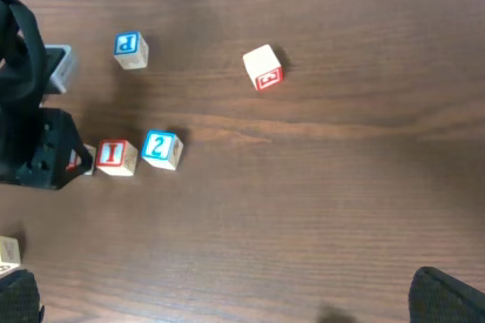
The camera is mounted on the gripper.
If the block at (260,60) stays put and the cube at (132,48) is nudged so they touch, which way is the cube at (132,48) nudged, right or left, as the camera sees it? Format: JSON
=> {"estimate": "right"}
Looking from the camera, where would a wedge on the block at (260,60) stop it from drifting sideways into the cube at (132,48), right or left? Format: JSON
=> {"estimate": "left"}
